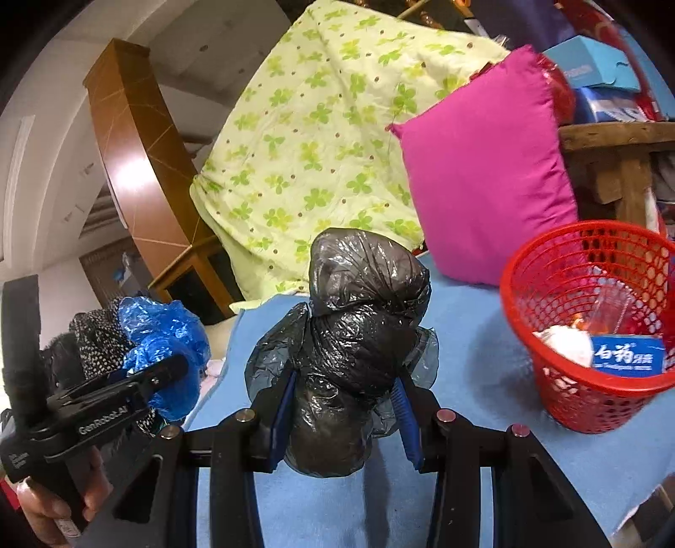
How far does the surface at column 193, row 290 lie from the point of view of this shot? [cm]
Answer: 113.6
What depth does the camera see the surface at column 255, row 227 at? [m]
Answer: 1.087
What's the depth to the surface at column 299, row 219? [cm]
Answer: 106.9
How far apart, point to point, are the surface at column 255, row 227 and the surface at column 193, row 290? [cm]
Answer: 44.7
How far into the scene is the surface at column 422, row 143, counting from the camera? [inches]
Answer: 15.9
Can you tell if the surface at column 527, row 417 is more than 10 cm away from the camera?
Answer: Yes.
